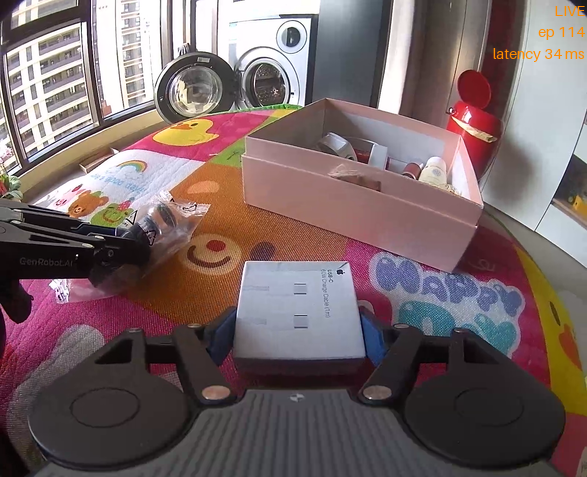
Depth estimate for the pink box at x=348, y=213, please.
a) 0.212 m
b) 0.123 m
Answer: a
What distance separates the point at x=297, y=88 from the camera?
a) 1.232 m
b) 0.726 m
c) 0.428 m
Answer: a
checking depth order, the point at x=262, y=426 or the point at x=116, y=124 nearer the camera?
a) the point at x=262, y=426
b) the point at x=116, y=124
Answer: a
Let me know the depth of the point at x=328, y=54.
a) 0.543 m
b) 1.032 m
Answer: b
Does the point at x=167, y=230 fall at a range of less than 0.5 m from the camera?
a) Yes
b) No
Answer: a
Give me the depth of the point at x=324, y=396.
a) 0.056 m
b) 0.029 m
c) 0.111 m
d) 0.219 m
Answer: a
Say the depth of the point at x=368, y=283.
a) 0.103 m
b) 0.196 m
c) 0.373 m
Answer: b
